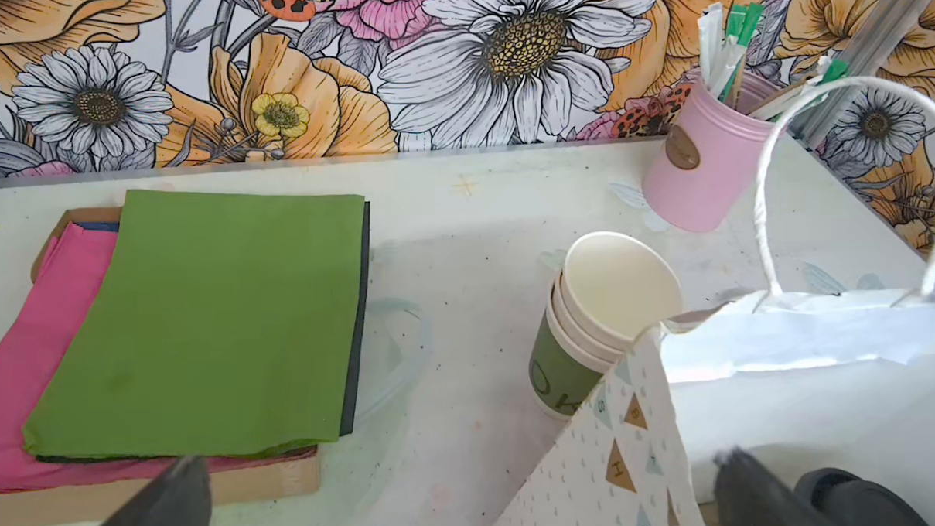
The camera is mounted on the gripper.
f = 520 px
Determine whether the green napkin at <208, 355> must move left or right to become horizontally centred in the image.
A) right B) left
-> A)
After a forward step of 500 mm, would the gripper's fingertips sit beyond the green napkin at <208, 355>?
A) No B) Yes
-> B)
